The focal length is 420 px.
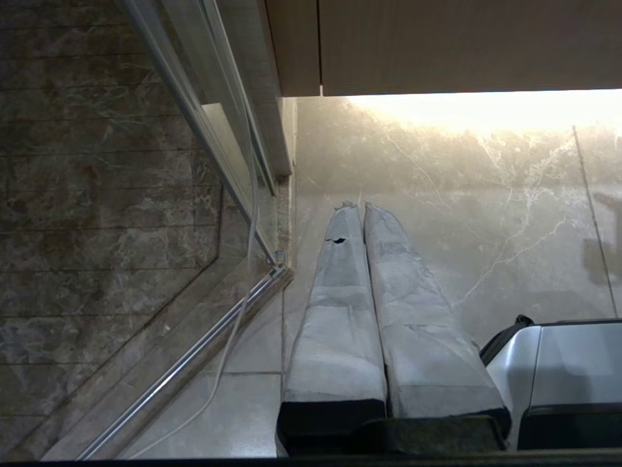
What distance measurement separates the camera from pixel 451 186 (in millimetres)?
818

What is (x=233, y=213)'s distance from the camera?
2.599 feet

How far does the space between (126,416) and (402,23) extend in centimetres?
69.0

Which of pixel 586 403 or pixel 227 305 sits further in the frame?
pixel 227 305

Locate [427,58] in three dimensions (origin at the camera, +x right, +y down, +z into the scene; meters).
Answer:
(0.156, -0.235, 0.567)

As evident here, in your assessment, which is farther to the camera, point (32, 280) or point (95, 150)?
point (95, 150)

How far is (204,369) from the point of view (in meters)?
0.702

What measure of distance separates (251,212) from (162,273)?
0.330 metres

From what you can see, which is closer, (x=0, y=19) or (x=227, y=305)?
(x=227, y=305)

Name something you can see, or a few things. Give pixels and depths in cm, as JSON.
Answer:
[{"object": "floor", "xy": [492, 220], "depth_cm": 79.1}]

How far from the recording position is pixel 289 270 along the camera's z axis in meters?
0.742

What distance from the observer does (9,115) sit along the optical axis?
0.870 m

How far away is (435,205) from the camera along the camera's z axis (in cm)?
80.7

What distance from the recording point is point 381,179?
2.724 feet

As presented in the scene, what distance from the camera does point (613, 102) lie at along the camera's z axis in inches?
33.99

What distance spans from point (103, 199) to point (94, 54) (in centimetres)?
34.5

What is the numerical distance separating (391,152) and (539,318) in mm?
414

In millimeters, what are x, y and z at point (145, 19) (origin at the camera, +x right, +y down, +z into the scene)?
(-89, -114, 228)
